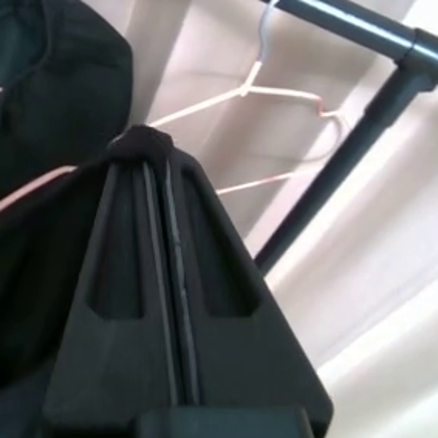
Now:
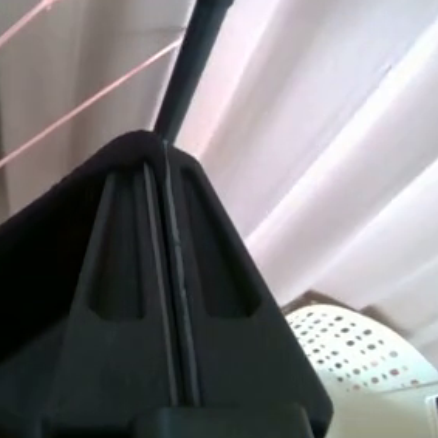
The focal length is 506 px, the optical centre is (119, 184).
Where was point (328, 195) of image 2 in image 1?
[398, 355]
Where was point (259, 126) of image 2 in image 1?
[346, 265]
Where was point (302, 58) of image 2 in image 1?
[403, 210]
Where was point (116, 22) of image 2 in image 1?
[248, 138]
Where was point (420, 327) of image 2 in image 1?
out of view
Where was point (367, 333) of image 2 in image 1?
out of view
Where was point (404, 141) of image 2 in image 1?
out of view
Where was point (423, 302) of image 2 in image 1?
out of view
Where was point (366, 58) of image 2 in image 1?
out of view
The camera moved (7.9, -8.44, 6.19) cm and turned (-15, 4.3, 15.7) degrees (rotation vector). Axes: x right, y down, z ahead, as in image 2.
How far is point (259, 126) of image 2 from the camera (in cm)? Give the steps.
Same point in image 1: (346, 265)
Lens distortion: small
Without the rotation = (346, 265) rotated by (15, -4.3, -15.7) degrees = (299, 75)
Parallax in y = 75 - 126 = -51 px
Pixels from centre = 75 - 184 = -109 px
Depth = (focal length · move down - pixels from centre · move ahead) / parallax = (506 · (-8.44) - (-109) · 6.19) / (-51) = (-4270.64 - (-674.71)) / (-51) = -3595.93 / (-51) = 70.5 cm
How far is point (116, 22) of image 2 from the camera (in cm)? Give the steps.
Same point in image 1: (248, 138)
Lens distortion: small
Without the rotation = (248, 138) rotated by (15, -4.3, -15.7) degrees = (179, -29)
Parallax in x = 179 - 116 = 63 px
Pixels from centre = 179 - 119 = 60 px
Depth = (focal length · move right - pixels from centre · move ahead) / parallax = (506 · 7.9 - 60 · 6.19) / 63 = (3997.4 - 371.4) / 63 = 3626 / 63 = 57.6 cm
